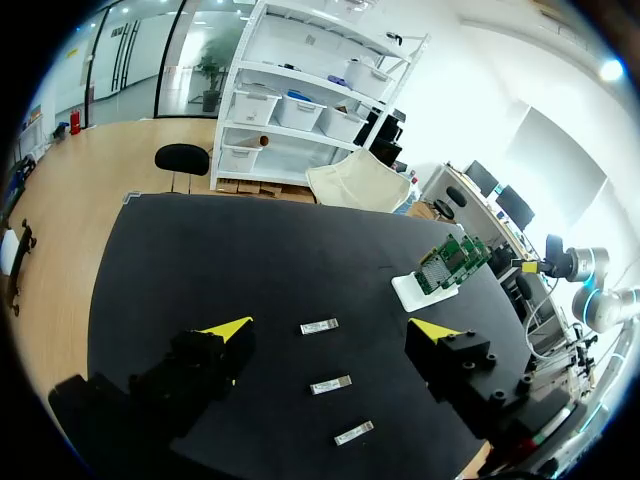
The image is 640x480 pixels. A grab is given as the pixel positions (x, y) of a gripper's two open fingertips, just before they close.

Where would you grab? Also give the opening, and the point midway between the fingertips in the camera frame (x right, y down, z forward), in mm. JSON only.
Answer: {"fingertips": [[326, 373], [333, 397]], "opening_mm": 36, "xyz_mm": [0, 185, 232]}

